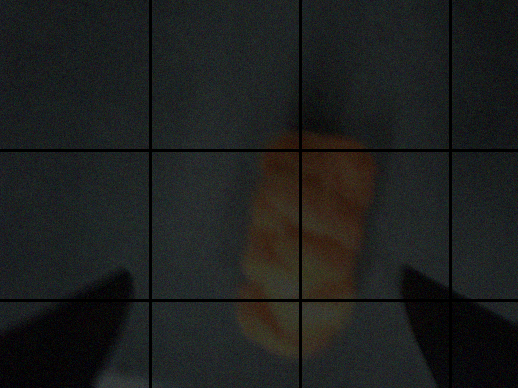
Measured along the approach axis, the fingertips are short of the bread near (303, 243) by 40 mm.
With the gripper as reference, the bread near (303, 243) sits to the right.
